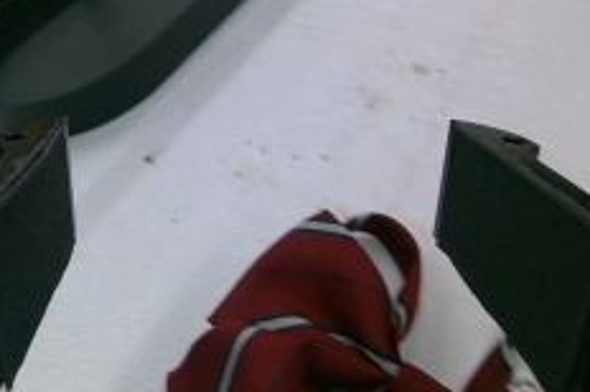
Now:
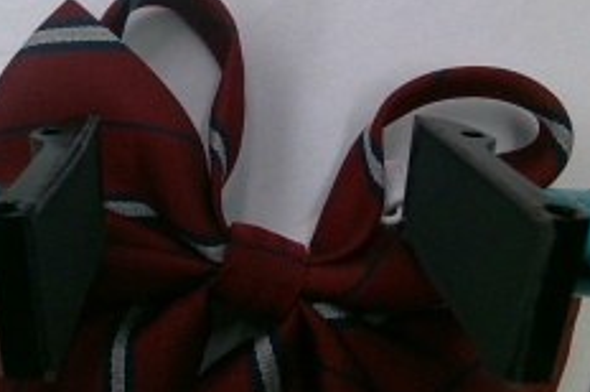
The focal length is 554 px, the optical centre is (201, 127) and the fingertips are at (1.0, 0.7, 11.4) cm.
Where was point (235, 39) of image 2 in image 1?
[417, 258]
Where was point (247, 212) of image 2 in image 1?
[417, 363]
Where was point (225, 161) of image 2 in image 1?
[404, 323]
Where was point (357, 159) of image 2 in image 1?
[495, 353]
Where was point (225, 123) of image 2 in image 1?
[407, 303]
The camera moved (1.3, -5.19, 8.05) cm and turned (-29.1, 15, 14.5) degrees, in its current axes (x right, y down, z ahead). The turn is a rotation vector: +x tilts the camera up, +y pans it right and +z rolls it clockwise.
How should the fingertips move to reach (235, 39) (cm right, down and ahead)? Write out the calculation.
Same point in image 1: (417, 258)
Lens distortion: small
Without the rotation = (417, 258) rotated by (29.1, -15, -14.5) degrees = (254, -67)
Shift in y = -67 - 39 = -106 px
Pixels from centre = -67 - 127 = -194 px
Depth = (focal length · move down - pixels from centre · move ahead) / shift = (554 · (-5.19) - (-194) · 8.05) / (-106) = (-2875.26 - (-1561.7)) / (-106) = -1313.56 / (-106) = 12.4 cm
Right of the camera = (x - centre x) · depth / focal length = (235 - 201) · 12.4 / 554 = 0.8 cm
Down from the camera = (y - centre y) · depth / focal length = (39 - 127) · 12.4 / 554 = -2.0 cm
Offset = (right, down, depth) - fingertips = (0.8, -2.0, 12.4) - (1.0, 0.7, 11.4) = (-0.2, -2.7, 1.0) cm
Between the fingers? no
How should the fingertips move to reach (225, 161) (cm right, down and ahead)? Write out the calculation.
Same point in image 1: (404, 323)
Lens distortion: small
Without the rotation = (404, 323) rotated by (29.1, -15, -14.5) degrees = (250, -3)
Shift in y = -3 - 161 = -164 px
Pixels from centre = -3 - 127 = -130 px
Depth = (focal length · move down - pixels from centre · move ahead) / shift = (554 · (-5.19) - (-130) · 8.05) / (-164) = (-2875.26 - (-1046.5)) / (-164) = -1828.76 / (-164) = 11.2 cm
Right of the camera = (x - centre x) · depth / focal length = (225 - 201) · 11.2 / 554 = 0.5 cm
Down from the camera = (y - centre y) · depth / focal length = (161 - 127) · 11.2 / 554 = 0.7 cm
Offset = (right, down, depth) - fingertips = (0.5, 0.7, 11.2) - (1.0, 0.7, 11.4) = (-0.5, 0.0, -0.2) cm
Between the fingers? yes
